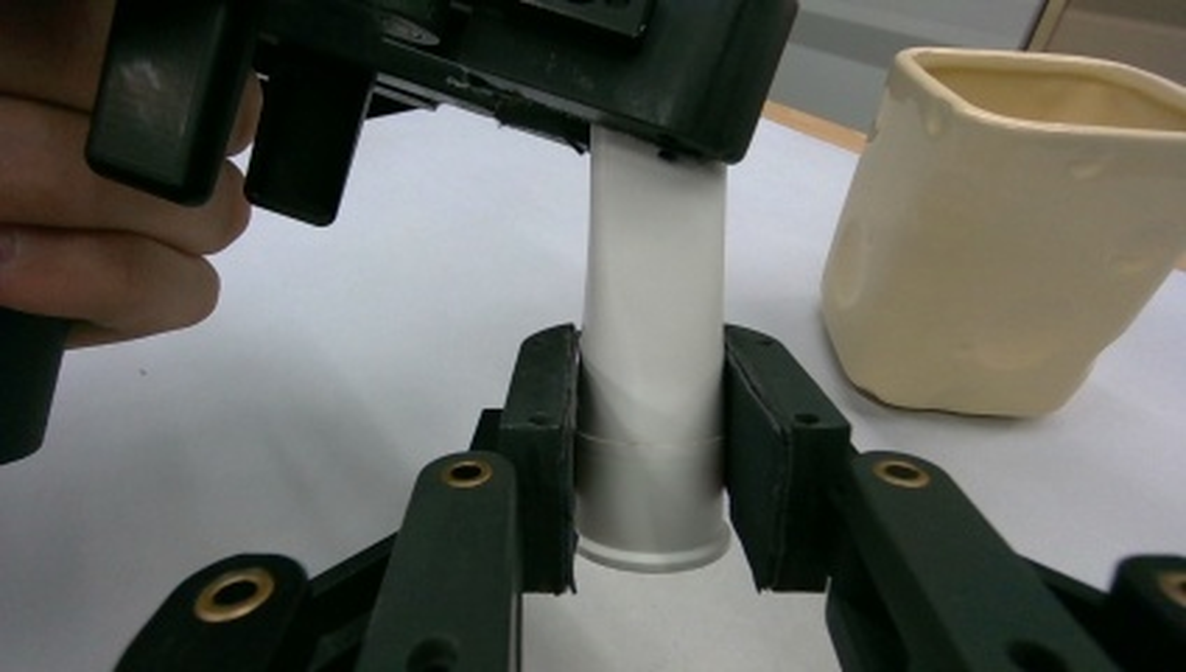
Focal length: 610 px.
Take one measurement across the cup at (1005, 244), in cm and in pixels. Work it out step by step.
Actual size ≈ 12.6 cm
Opposite edges: (991, 412), (1021, 55)
Size in pixels = √((1021 - 991)² + (412 - 55)²) = 358 px
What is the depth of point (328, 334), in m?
0.252
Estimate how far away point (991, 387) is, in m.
0.207
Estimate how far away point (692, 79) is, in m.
0.062
